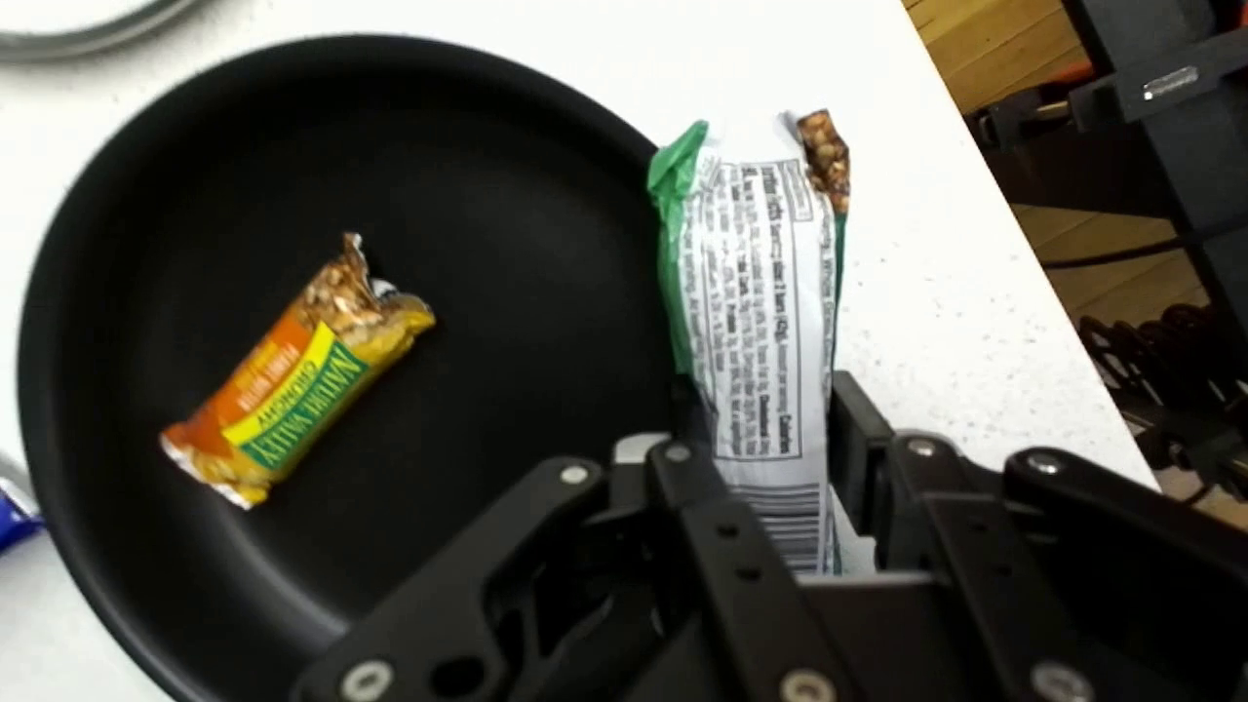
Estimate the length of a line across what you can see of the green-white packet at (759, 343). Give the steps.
True size ≈ 3.5 cm
Edge pixels: (673, 343), (834, 343)
Apparent size = 834 - 673 = 161 px
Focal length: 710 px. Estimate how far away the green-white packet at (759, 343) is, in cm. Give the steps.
Depth = focal length * true size / apparent size = 710 * 3.5 / 161 = 15.4 cm
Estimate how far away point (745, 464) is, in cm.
15.7
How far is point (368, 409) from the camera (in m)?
0.302
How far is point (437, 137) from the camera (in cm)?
26.5
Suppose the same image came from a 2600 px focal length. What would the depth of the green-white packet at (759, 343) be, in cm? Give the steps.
Depth = focal length * true size / apparent size = 2600 * 3.5 / 161 = 56.5 cm
